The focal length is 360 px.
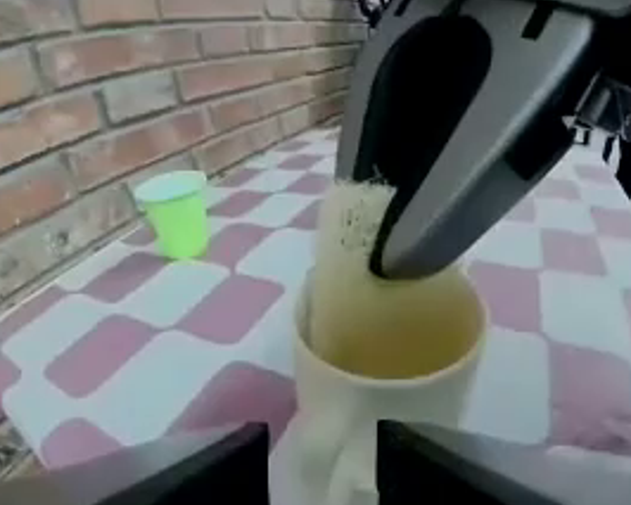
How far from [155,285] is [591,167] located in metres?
0.689

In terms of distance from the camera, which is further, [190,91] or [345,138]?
[190,91]

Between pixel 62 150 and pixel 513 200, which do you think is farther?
pixel 62 150

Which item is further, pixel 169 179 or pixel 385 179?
pixel 169 179

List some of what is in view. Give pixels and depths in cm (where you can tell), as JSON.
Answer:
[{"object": "sponge", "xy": [354, 221], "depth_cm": 12.4}, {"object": "cup", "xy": [390, 342]}]

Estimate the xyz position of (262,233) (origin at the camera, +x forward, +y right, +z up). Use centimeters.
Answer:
(40.5, -6.1, 2.2)

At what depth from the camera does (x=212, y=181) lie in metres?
0.563

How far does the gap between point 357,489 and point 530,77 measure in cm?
18.8

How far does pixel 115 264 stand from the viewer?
0.374 meters

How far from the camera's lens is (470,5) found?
0.103 m

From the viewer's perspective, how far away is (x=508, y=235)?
356mm

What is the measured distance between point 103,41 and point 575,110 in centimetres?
47.0

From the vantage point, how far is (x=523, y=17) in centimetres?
8.6

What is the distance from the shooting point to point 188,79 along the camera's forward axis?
0.480m

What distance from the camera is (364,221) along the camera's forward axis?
4.88 inches

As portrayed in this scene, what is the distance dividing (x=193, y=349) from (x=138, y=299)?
0.097 meters

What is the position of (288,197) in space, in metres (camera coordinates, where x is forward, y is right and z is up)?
(0.488, -0.038, 0.075)

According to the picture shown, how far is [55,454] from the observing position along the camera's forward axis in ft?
0.595
